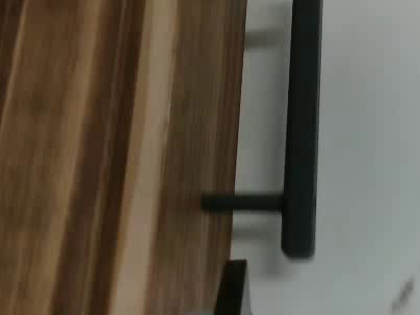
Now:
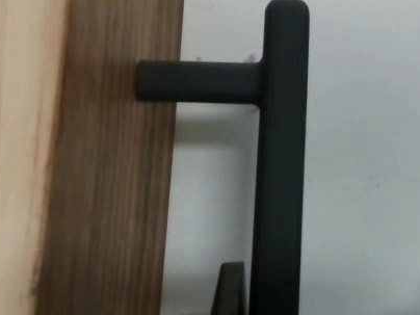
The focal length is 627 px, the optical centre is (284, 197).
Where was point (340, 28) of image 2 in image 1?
out of view
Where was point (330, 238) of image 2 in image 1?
out of view
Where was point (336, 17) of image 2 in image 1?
out of view
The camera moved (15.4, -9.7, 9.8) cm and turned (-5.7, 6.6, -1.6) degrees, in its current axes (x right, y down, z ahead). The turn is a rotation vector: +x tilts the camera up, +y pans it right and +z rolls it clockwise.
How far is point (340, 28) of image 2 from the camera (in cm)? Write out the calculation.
Same point in image 1: out of view, so can't triangulate
Depth by eye ≈ 26.9 cm
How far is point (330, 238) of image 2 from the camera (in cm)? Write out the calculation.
Same point in image 1: out of view, so can't triangulate
Depth by eye ≈ 24.9 cm
